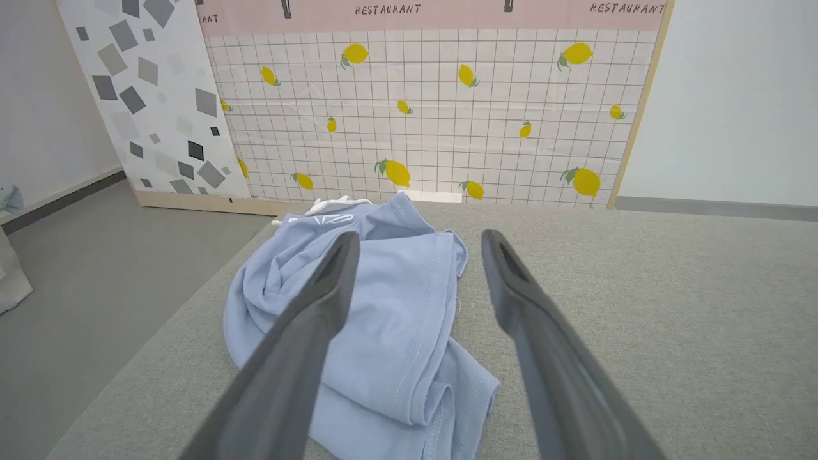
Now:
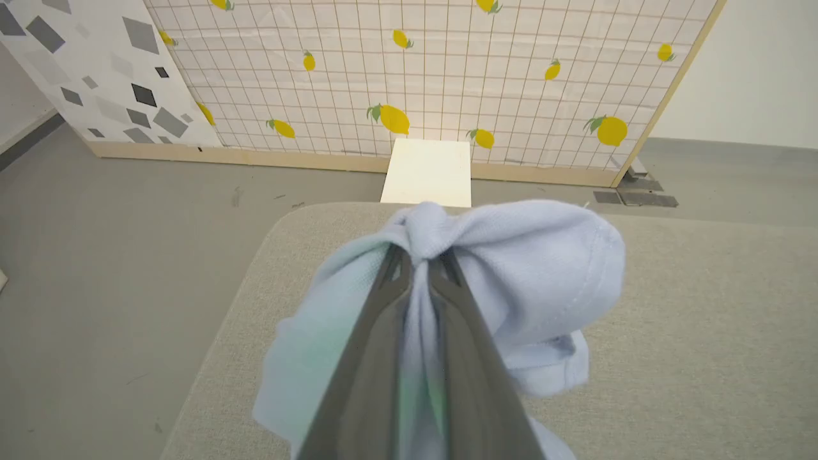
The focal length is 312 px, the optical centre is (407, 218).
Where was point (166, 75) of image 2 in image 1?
[218, 134]
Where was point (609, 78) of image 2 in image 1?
[573, 134]
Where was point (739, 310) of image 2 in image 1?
[677, 248]
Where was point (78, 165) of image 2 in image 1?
[122, 211]
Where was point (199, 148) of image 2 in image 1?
[230, 199]
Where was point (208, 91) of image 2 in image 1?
[248, 148]
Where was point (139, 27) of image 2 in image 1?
[206, 95]
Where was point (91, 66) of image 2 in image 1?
[160, 125]
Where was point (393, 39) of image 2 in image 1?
[397, 107]
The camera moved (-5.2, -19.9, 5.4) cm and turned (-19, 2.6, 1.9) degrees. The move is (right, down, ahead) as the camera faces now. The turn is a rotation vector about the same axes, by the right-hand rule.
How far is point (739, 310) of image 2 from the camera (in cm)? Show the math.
Same point in image 1: (677, 248)
Lens distortion: too large to triangulate
Depth ≈ 32.1 cm
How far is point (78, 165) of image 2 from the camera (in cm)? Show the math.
Same point in image 1: (122, 211)
Lens distortion: too large to triangulate
Depth ≈ 111.4 cm
